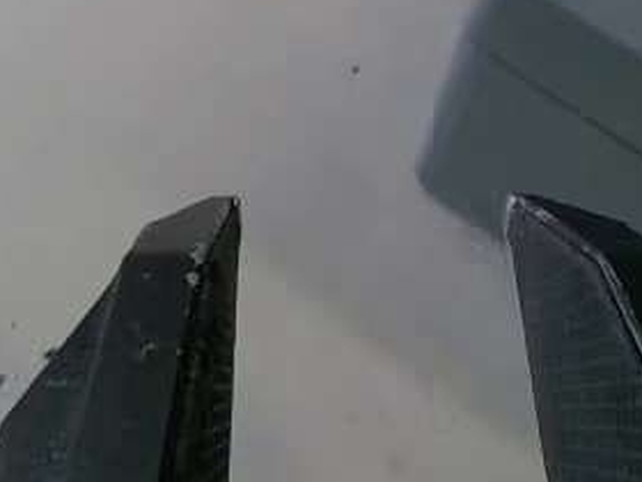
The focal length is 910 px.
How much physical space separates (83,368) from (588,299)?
4.2 centimetres

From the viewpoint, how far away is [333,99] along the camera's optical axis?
0.498ft

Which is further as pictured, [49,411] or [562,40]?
[562,40]

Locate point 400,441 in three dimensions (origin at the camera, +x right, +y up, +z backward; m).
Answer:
(0.011, -0.027, -0.128)

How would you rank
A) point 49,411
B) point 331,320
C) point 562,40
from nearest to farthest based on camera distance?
1. point 49,411
2. point 562,40
3. point 331,320

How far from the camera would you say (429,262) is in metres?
0.141

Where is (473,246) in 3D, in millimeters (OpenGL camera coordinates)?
(24, -1, -143)

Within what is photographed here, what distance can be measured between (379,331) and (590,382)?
5.9cm

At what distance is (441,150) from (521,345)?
3.2 centimetres

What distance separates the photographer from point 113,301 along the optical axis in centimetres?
7.3

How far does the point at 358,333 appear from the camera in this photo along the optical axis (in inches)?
5.30

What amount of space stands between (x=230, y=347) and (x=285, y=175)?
61 mm

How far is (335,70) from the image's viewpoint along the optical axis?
155 millimetres

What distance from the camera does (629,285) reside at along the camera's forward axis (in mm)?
75

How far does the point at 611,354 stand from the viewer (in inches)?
2.88

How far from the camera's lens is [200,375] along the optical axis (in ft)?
0.233

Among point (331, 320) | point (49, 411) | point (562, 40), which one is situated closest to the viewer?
point (49, 411)

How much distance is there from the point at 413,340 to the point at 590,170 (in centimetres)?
3.6

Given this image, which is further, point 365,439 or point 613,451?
point 365,439

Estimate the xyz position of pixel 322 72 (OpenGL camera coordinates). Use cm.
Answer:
(0.0, 2.9, -15.4)

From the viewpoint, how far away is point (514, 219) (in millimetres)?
103

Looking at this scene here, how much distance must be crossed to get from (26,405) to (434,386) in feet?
0.247

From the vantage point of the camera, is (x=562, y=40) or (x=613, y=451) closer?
(x=613, y=451)
